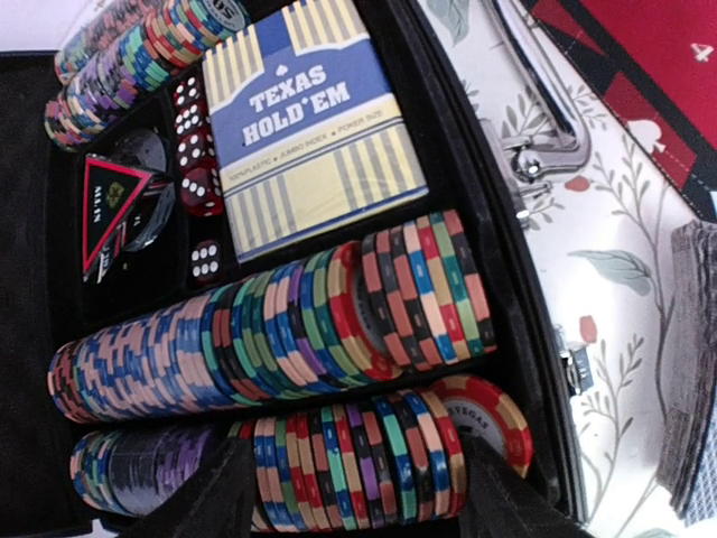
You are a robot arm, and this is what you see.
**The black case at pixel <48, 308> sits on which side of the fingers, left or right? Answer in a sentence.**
Measured against the claw, the black case at pixel <48, 308> lies left.

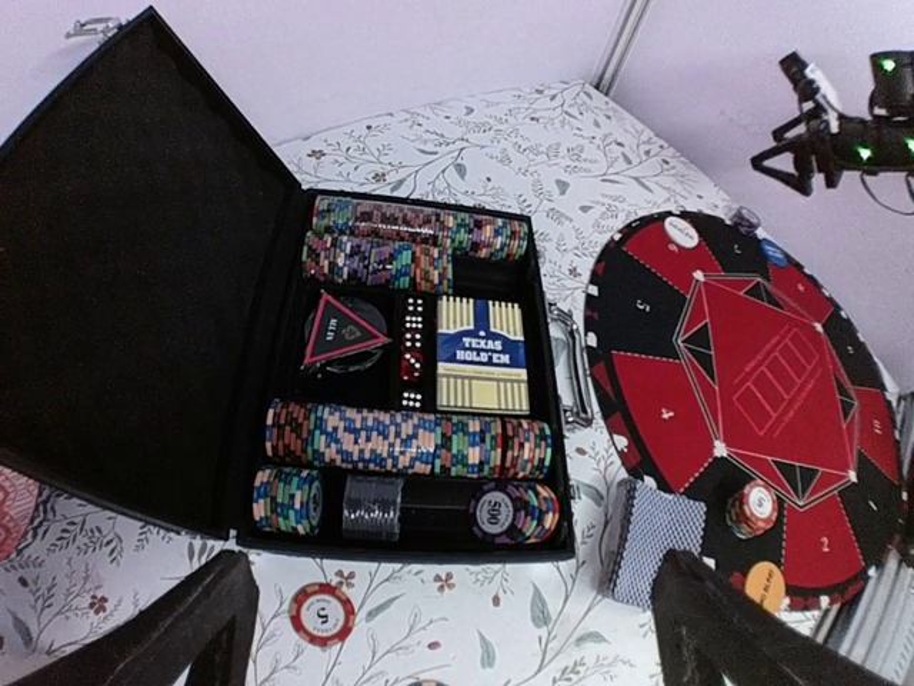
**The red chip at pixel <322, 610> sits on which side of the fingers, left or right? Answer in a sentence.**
Measured against the claw, the red chip at pixel <322, 610> lies left.

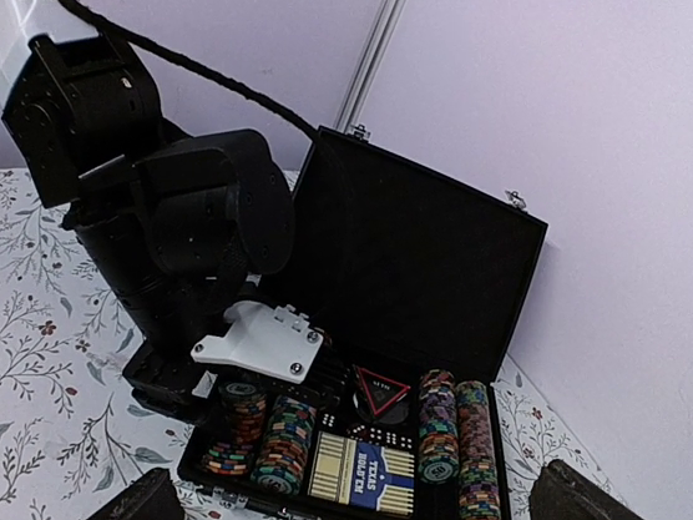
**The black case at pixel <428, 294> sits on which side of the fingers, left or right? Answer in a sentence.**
Measured against the claw, the black case at pixel <428, 294> lies right.

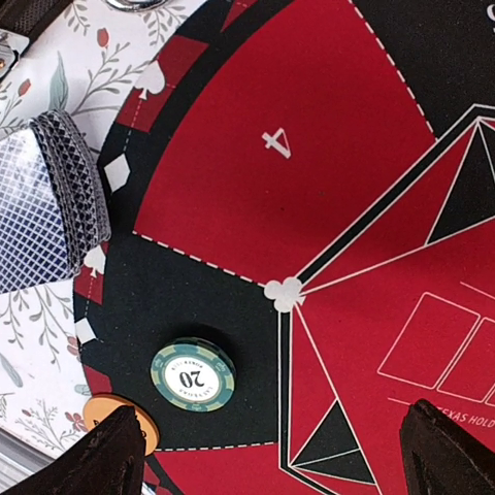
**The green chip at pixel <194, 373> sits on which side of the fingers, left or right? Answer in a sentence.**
Measured against the claw, the green chip at pixel <194, 373> lies left.

